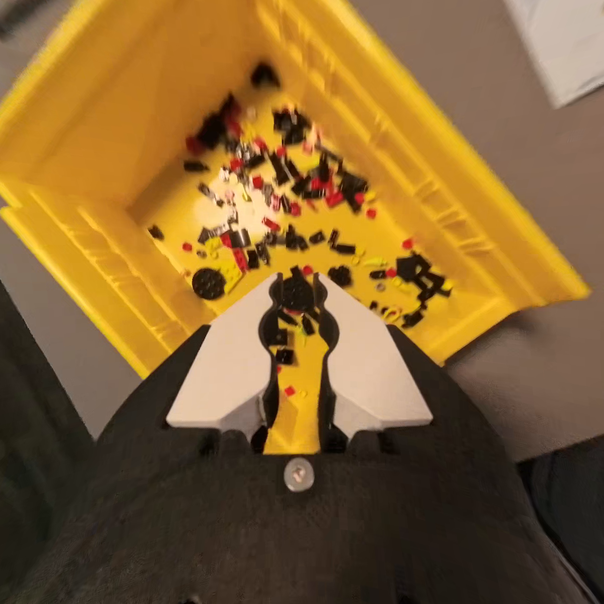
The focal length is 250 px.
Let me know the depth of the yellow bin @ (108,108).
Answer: 173 mm
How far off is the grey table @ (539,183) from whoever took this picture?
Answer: 208 mm
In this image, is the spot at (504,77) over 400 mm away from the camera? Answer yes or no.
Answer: no
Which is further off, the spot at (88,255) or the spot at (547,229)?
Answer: the spot at (547,229)
